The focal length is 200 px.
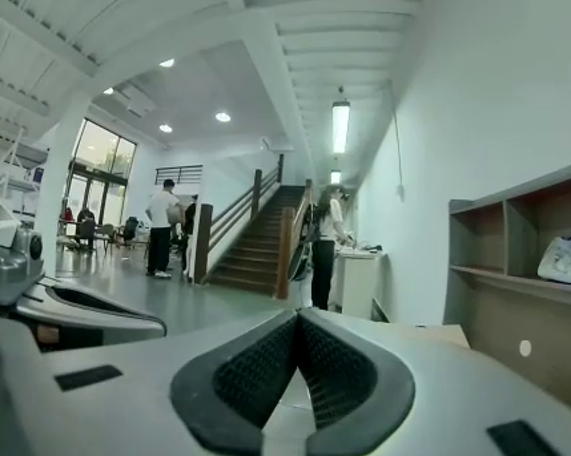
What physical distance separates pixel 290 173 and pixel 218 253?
7.882ft

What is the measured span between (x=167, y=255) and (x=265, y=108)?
3073 mm

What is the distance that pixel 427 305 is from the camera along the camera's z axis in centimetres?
108.1

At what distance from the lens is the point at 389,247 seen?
207.9 cm

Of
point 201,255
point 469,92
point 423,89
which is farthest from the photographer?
point 201,255

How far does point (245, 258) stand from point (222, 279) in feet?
1.88

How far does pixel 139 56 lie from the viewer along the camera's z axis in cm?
127.8

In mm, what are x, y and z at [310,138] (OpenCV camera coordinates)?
(438, -1573, 3297)

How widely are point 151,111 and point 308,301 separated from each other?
4354mm

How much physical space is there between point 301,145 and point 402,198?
2.19 metres

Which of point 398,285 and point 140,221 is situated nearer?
point 398,285

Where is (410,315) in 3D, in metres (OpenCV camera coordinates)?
(0.962, 0.703, 1.342)

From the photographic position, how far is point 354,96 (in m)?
2.10

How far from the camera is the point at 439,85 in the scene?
81.4cm

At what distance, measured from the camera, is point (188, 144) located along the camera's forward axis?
4.26 meters

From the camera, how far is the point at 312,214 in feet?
6.96

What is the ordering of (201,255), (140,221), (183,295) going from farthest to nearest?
(140,221) → (201,255) → (183,295)

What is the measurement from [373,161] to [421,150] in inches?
74.38

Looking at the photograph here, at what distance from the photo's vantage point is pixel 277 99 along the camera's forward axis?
203.5 cm

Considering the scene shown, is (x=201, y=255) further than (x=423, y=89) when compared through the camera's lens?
Yes

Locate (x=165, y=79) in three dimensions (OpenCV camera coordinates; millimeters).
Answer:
(-1857, -2212, 2325)

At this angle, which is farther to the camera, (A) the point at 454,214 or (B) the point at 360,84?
(B) the point at 360,84

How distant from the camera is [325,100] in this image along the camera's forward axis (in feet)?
7.39
